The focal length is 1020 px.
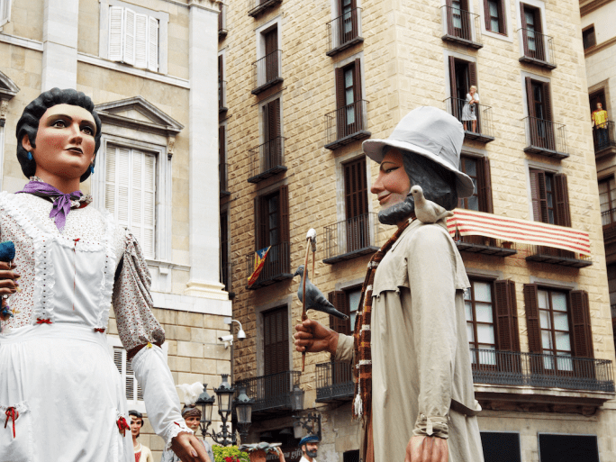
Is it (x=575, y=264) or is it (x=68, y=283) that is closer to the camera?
(x=68, y=283)

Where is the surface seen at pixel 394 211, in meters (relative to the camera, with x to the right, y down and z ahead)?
(0.41, -0.09, 4.82)

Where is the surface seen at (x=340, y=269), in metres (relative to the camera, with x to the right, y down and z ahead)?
(0.93, 1.09, 28.72)

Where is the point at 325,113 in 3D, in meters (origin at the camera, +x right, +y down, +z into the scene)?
(0.52, -3.46, 30.00)

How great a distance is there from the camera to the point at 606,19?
1419 inches

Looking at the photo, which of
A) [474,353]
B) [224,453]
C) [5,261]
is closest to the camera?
[5,261]

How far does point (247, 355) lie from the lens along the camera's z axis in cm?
3155

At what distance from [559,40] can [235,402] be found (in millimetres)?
18857

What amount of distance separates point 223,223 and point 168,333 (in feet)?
40.0

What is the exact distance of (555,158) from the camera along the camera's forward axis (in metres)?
31.0

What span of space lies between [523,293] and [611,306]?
6.97 metres

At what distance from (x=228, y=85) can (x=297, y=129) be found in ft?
14.3

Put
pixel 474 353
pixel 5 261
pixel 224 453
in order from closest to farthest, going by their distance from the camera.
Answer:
pixel 5 261, pixel 224 453, pixel 474 353

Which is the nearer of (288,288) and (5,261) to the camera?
(5,261)

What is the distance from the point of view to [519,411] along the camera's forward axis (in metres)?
28.2

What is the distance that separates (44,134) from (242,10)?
3055 centimetres

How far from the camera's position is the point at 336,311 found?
521 cm

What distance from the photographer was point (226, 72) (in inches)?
1359

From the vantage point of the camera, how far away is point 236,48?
34022 mm

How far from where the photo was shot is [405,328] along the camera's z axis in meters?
4.47

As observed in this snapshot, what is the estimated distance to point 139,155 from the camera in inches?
881

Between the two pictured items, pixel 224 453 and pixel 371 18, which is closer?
pixel 224 453

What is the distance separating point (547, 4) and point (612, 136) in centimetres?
563
